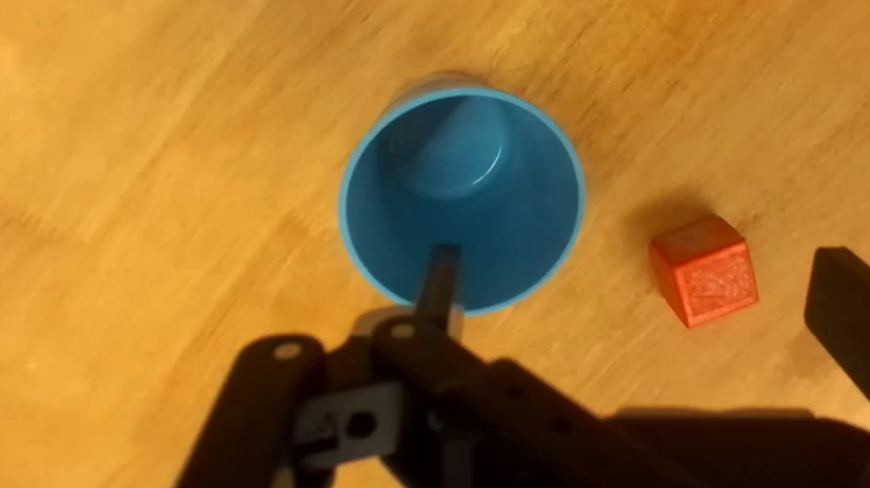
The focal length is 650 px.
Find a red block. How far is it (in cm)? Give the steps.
Pixel: (699, 255)
Opposite edges: (688, 225), (721, 315)
Size in the image = √((721 - 688)² + (315 - 225)²) = 96 px
Actual size ≈ 4.4 cm
Depth = focal length × actual size / size in the image = 650 × 4.4 / 96 = 29.8 cm
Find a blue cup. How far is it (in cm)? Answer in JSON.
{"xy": [464, 176], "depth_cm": 28.5}
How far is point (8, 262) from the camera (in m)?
0.270
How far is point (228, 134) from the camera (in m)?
0.265
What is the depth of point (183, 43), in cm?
25.1
